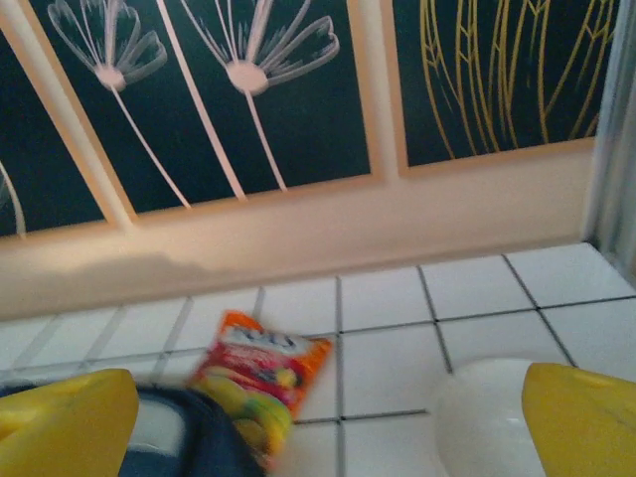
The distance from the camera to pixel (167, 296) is 22 in.
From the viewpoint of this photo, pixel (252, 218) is 20 in away.
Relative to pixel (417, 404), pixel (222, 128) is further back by 5 in.
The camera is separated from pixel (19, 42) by 16 in.
